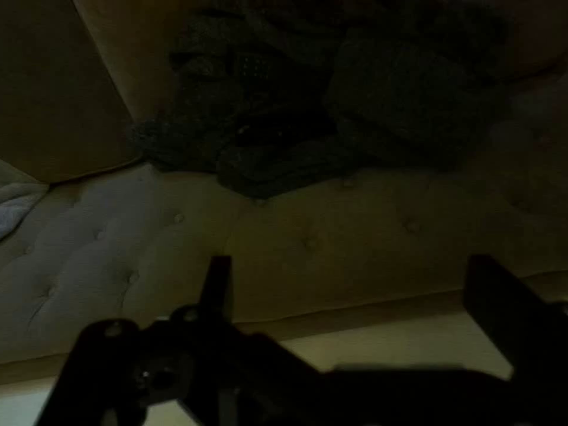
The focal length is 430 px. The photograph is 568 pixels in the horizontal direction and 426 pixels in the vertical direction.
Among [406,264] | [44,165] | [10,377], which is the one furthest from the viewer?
[44,165]

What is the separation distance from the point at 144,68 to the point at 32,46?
0.190m

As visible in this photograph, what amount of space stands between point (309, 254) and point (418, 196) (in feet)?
0.656

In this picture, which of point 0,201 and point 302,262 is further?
point 0,201

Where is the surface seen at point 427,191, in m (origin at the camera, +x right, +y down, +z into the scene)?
(0.231, -0.035, 0.709)

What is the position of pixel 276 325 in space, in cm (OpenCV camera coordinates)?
(-1.4, 18.9, 72.6)

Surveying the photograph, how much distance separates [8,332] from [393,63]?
0.761m

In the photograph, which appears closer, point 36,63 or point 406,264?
point 406,264

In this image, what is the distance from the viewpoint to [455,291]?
0.664m

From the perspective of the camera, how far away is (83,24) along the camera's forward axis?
0.734 m

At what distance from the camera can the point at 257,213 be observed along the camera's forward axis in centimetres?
76.1

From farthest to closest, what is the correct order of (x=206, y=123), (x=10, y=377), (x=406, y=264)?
(x=10, y=377), (x=206, y=123), (x=406, y=264)

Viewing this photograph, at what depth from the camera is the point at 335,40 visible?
606 mm

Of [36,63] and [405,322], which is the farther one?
[36,63]

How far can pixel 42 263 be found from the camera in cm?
80.9

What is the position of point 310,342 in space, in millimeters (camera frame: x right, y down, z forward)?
(43, 212, 711)

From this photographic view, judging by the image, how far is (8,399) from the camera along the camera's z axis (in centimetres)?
80.7

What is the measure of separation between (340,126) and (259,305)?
0.312m

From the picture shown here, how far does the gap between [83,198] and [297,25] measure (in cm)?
57.5

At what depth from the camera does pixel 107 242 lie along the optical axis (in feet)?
2.642

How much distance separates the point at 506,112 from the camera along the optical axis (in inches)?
30.02

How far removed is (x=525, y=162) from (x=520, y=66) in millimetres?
177

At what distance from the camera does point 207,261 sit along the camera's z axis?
2.389 feet
